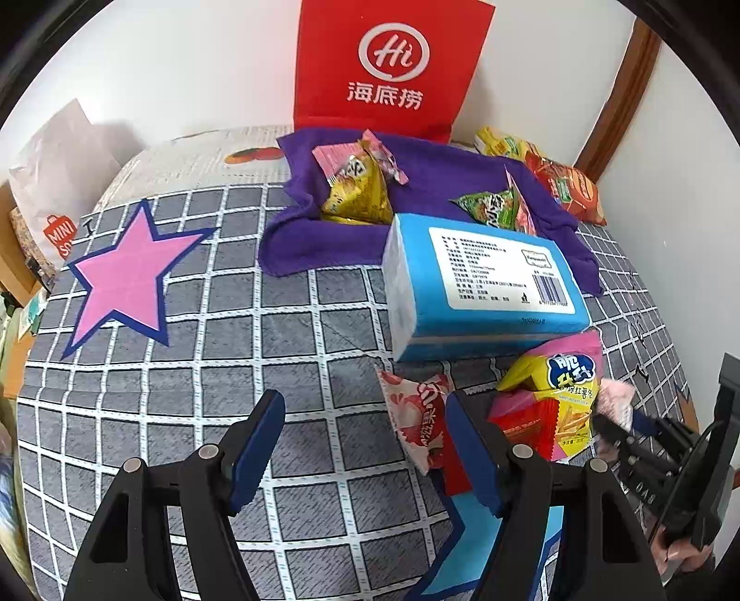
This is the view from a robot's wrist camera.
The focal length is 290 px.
estimated 3D distance, point (x=436, y=388) to point (x=365, y=442) ... 5.3 centimeters
point (x=227, y=365) depth value ... 16.9 centimeters
point (x=201, y=115) depth ... 31.6 centimeters
point (x=305, y=227) compared to point (x=521, y=112), nearer ... point (x=305, y=227)
